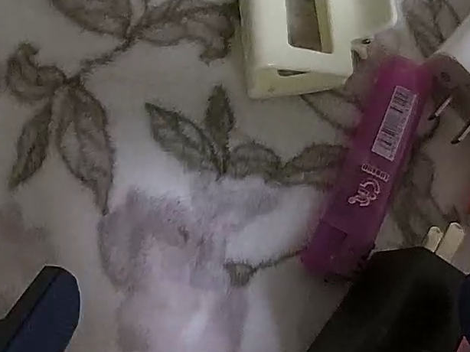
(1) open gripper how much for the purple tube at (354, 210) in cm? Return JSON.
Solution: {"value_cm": 1.9}
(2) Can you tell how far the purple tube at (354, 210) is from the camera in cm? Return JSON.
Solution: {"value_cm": 14.8}
